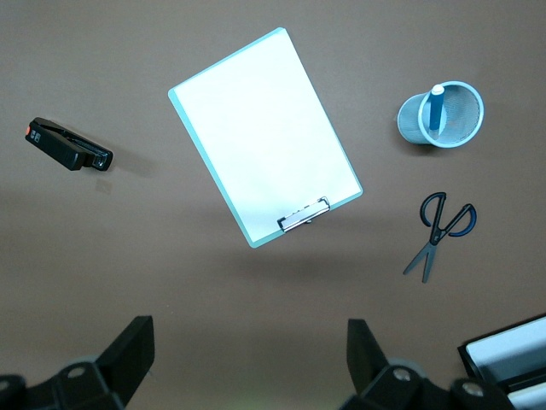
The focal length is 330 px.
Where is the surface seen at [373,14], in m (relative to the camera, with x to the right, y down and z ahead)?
(0.158, -0.309, 0.527)

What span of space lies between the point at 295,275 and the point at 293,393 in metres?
0.241

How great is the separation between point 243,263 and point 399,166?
323mm

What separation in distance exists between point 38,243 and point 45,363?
0.807 ft

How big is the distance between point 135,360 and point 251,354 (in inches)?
21.60

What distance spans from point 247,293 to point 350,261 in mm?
196

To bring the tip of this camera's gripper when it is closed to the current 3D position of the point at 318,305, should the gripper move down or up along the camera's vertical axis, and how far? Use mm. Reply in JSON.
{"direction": "down", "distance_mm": 123}

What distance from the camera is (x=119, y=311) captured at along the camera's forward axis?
0.628 meters

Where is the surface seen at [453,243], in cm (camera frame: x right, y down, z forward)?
(31.5, 6.6, 58.0)

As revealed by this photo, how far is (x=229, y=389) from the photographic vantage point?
64.4cm

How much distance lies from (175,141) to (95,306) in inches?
13.95

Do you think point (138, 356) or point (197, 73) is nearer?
point (138, 356)

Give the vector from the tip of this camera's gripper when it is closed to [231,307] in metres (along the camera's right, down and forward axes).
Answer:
(-0.070, 0.128, 0.453)

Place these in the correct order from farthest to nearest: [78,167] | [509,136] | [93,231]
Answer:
[93,231], [509,136], [78,167]

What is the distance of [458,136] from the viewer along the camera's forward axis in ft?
1.571

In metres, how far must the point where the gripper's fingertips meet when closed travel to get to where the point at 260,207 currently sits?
0.423

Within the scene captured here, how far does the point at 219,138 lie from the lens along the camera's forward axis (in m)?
0.568

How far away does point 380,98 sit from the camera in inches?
21.52

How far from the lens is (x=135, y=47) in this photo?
0.551m

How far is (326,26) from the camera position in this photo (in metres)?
0.532

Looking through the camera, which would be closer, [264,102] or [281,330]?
[264,102]

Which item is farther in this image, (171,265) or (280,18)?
(171,265)

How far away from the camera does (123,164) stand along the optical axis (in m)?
0.583

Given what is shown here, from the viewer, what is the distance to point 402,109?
54.0cm

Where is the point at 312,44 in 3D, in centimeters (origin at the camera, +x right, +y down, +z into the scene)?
(6.2, -26.4, 53.8)

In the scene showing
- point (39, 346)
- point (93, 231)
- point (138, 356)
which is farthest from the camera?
point (39, 346)

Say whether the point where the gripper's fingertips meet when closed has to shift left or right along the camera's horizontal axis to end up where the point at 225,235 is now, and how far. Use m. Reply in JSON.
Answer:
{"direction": "left", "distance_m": 0.078}
